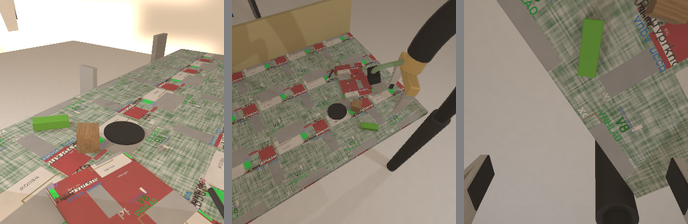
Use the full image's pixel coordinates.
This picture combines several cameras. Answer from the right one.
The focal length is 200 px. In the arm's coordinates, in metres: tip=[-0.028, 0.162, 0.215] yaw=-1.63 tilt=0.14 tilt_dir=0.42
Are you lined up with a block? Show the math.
Block: at (590, 47)
Spot straight below the gripper: (589, 78)
Gap right in the image ~ 0.000 m
Gap up in the image ~ 0.050 m
Image right, in the arm's axes = (cos(yaw), sin(yaw)) = (cos(-1.63), sin(-1.63)) = (-0.059, -0.998)
Image up, in the arm's axes = (-sin(yaw), cos(yaw)) = (0.998, -0.059)
Move = gap right * image right + gap up * image up = 0.000 * (-0.059, -0.998) + 0.050 * (0.998, -0.059) = (0.050, -0.003) m
Goal = tip + move = (-0.028, 0.162) + (0.050, -0.003) = (0.022, 0.159) m
Distance to move = sqrt(0.050**2 + (-0.003)**2) = 0.050 m
Lined up (within 0.02 m)? 0.050 >= 0.02, so no
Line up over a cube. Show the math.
Cube: at (671, 10)
Spot straight below the gripper: (589, 78)
Gap right in the image ~ 0.096 m
Gap up in the image ~ 0.096 m
Image right, in the arm's axes = (cos(yaw), sin(yaw)) = (cos(-1.63), sin(-1.63)) = (-0.059, -0.998)
Image up, in the arm's axes = (-sin(yaw), cos(yaw)) = (0.998, -0.059)
Move = gap right * image right + gap up * image up = 0.096 * (-0.059, -0.998) + 0.096 * (0.998, -0.059) = (0.090, -0.101) m
Goal = tip + move = (-0.028, 0.162) + (0.090, -0.101) = (0.062, 0.061) m
Distance to move = sqrt(0.090**2 + (-0.101)**2) = 0.135 m
Lined up before moving (within 0.02 m)? 0.135 >= 0.02, so no
